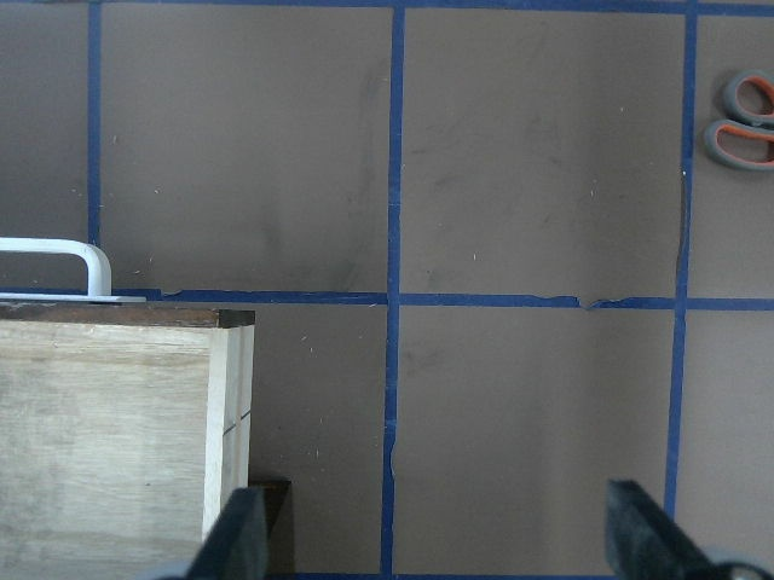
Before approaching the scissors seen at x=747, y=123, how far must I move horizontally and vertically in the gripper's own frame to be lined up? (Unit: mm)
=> right 275 mm, up 162 mm
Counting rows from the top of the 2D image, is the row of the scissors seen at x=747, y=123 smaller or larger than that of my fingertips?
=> smaller
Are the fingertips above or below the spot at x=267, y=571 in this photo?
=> above
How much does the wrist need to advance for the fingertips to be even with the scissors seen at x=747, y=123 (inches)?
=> 12 in
